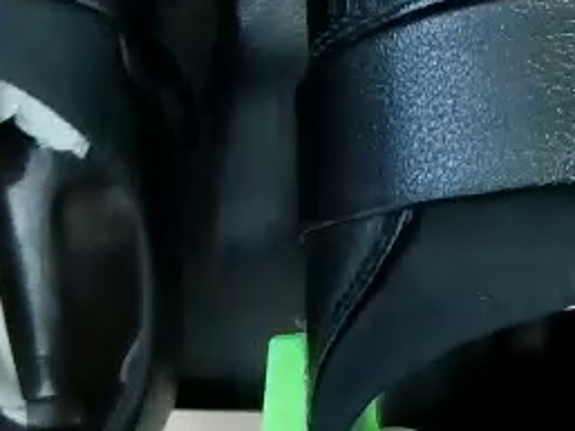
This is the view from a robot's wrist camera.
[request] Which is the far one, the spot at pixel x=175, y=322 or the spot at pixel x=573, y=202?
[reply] The spot at pixel x=175, y=322
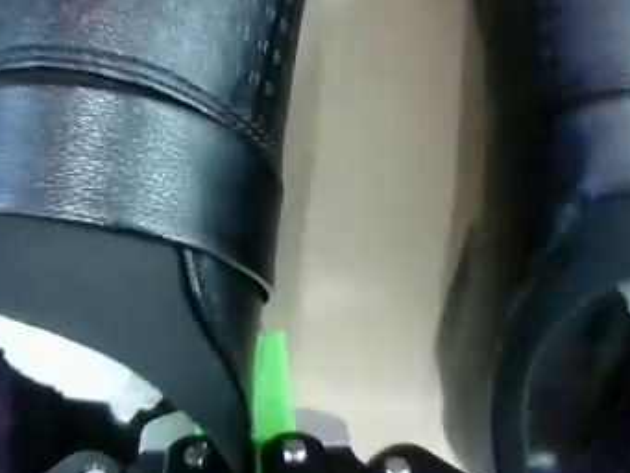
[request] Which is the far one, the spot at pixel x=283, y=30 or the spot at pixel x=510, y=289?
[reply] The spot at pixel x=510, y=289
